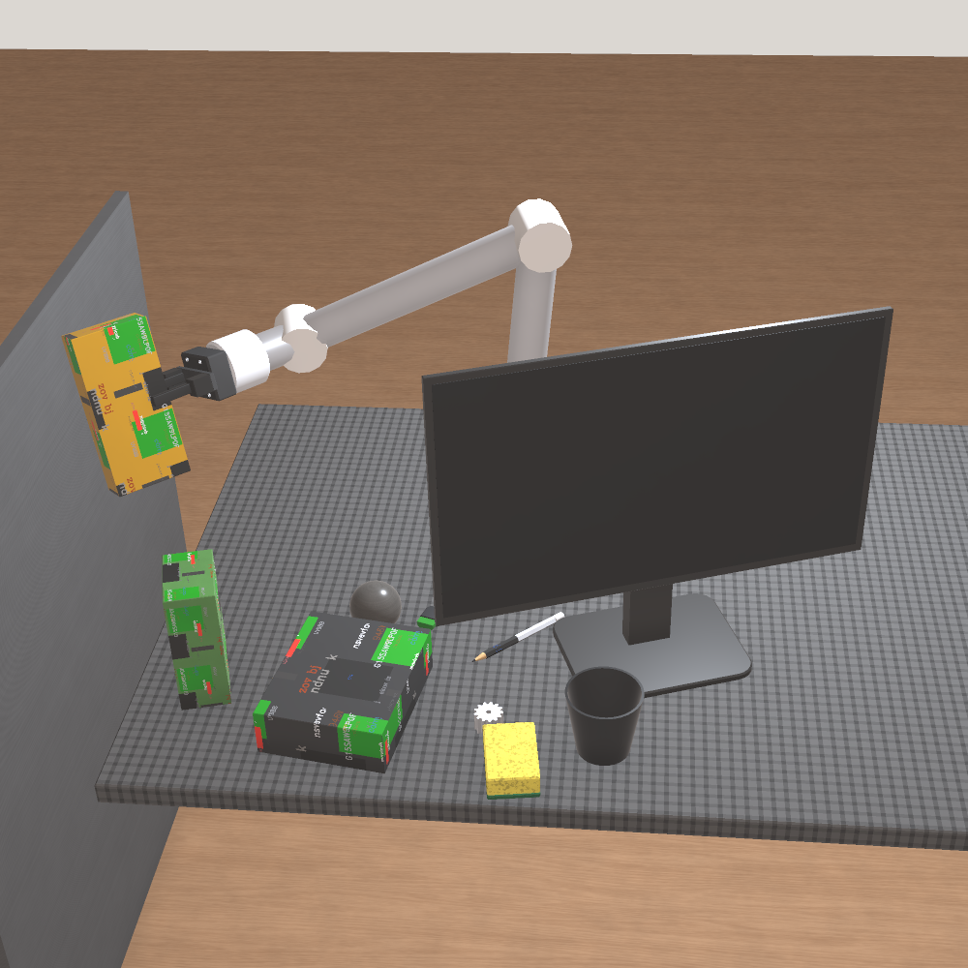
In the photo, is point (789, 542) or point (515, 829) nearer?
point (789, 542)

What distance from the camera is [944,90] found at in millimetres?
5548

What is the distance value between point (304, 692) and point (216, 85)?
4.40 metres

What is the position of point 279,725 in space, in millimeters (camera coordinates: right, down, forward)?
(-236, 278, 1787)

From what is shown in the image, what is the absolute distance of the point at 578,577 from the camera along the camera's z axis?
6.093ft

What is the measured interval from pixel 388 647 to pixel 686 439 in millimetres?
439

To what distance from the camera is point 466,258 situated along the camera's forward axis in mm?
1871

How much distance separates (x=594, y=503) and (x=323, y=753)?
42.7 centimetres

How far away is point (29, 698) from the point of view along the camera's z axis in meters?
2.00

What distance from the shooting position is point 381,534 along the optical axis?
2.18m

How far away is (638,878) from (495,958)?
283 millimetres

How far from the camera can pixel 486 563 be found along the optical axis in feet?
5.94

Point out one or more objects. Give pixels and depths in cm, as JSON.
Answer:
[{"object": "plug", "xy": [427, 619], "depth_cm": 200.3}]

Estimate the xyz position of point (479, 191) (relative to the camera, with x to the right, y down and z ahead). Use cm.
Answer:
(-1.4, -92.5, 489.9)

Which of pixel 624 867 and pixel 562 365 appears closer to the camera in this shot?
pixel 562 365

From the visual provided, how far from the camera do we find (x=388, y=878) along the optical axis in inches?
100.32

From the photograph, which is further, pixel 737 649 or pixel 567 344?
pixel 567 344

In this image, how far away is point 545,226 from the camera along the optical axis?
1.81 metres
